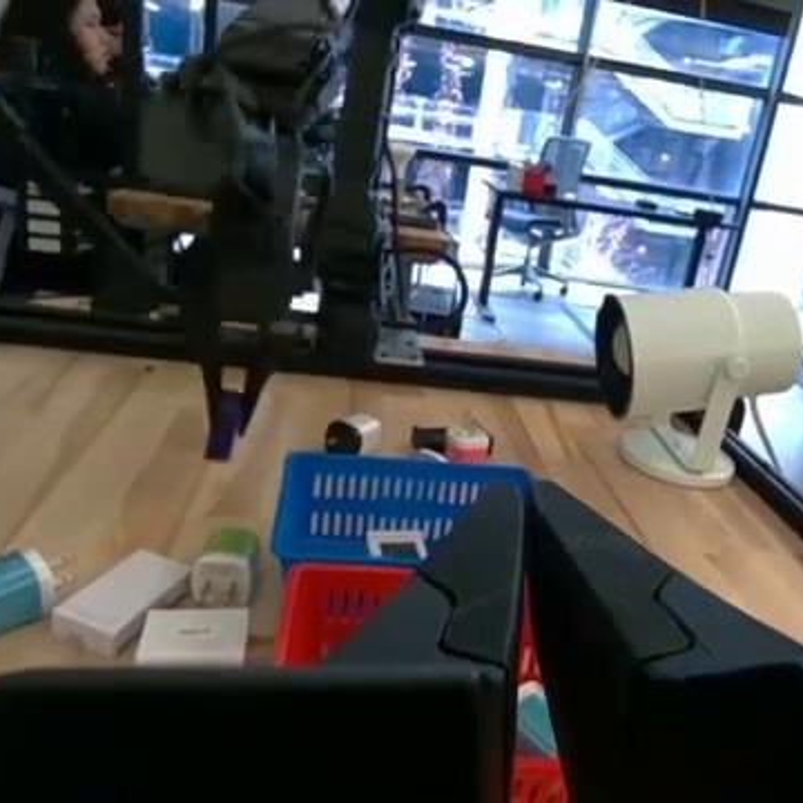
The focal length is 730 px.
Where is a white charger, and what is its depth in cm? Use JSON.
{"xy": [101, 614], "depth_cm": 34.5}
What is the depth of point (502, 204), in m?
4.181
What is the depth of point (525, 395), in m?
0.767
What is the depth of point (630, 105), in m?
4.171
